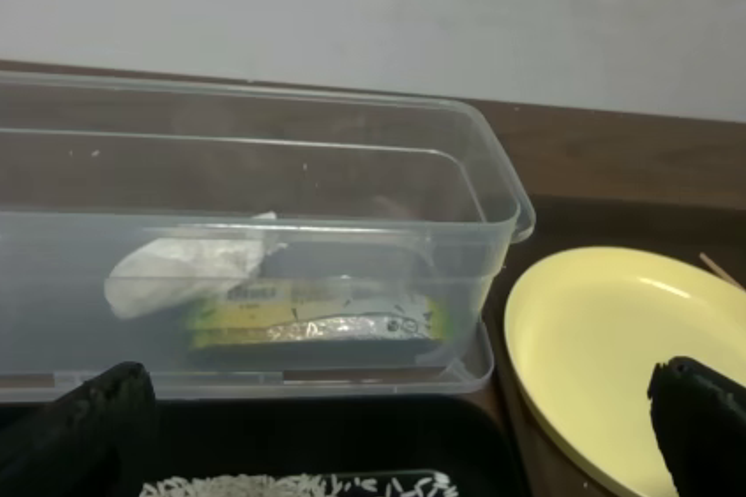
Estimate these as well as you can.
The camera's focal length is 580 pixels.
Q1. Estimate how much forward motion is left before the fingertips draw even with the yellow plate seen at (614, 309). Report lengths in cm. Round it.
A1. About 22 centimetres

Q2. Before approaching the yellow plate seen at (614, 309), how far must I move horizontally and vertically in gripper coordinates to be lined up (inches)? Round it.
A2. Right 5 inches / down 6 inches

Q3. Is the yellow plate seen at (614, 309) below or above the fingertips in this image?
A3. Above

